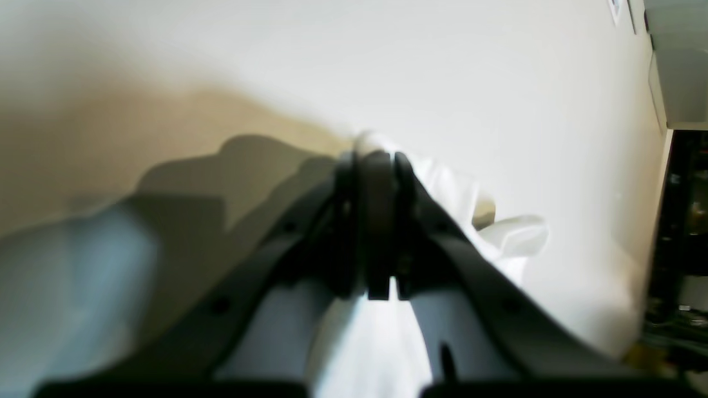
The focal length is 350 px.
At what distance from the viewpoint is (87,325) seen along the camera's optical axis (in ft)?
0.39

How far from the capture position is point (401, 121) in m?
0.20

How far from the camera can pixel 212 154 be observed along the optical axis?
0.14m

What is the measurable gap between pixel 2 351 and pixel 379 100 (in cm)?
17.1

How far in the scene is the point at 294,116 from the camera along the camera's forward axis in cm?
15.5

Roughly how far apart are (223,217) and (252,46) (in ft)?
0.23

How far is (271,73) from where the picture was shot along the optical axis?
14.4 cm

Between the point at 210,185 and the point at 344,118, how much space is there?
0.07 metres

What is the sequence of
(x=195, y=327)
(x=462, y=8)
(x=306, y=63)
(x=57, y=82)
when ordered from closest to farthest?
(x=195, y=327) < (x=57, y=82) < (x=306, y=63) < (x=462, y=8)

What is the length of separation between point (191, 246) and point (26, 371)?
0.189ft

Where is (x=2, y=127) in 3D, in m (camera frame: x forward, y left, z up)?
(0.099, 0.097, 0.020)

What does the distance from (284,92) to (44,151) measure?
8.2cm

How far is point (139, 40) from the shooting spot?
4.49 inches

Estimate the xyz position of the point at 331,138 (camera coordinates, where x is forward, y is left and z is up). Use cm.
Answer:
(16.8, 1.1, 2.9)

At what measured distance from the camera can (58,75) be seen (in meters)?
0.10

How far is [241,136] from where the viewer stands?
14.1 cm

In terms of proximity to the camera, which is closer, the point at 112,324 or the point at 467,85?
the point at 112,324

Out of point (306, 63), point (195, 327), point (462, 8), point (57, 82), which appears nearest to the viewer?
point (195, 327)

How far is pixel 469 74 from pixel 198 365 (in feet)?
0.77

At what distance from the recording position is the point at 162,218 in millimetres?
129

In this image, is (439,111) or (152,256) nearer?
(152,256)

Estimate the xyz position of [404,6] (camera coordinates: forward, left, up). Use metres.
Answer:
(0.184, -0.027, 0.104)

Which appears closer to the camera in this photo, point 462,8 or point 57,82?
point 57,82
